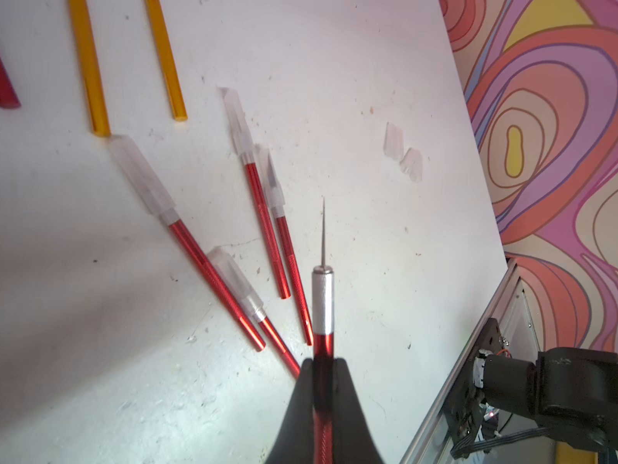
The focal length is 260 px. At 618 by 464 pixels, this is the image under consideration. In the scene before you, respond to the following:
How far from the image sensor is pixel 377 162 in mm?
285

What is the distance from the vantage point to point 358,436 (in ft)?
0.202

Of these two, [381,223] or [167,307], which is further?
[381,223]

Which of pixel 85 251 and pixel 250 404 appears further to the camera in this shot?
pixel 250 404

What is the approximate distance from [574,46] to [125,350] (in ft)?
2.204

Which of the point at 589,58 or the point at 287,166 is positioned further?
the point at 589,58

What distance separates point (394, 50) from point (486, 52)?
28.5 centimetres

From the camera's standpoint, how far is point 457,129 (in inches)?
17.20

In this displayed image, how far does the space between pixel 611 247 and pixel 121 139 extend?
69.8 centimetres

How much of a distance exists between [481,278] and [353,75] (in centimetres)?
36.0

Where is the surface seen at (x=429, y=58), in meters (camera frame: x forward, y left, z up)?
(0.403, -0.194, 0.260)

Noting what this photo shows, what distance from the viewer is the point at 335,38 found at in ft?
0.879

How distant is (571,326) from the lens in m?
0.507

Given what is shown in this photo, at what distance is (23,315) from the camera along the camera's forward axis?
11.7 centimetres

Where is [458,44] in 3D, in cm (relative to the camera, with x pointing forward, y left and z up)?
(50.9, -30.6, 35.9)

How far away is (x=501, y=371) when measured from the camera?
1.053 ft

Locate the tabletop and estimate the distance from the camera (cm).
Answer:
[69,280], 12.7 cm

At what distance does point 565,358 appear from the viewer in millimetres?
279
